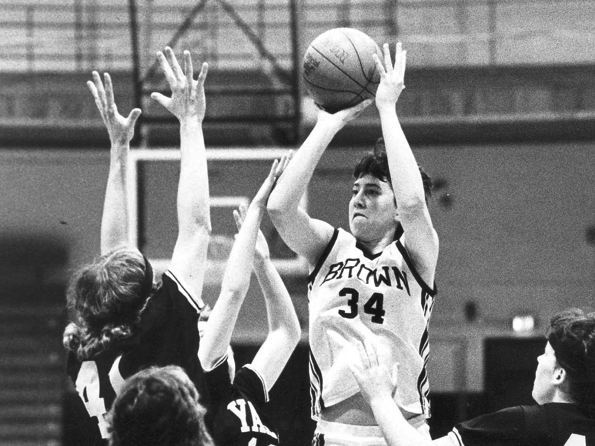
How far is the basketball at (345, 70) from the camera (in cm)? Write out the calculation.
Opposite edges: (340, 27), (340, 110)
Real span ≈ 27.1 cm
Span in the image = 110 − 27 = 83 px
Focal length ≈ 2300 px
Distance = focal length × real span / span in the image = 2300 × 27.1 / 83 = 751.0 cm
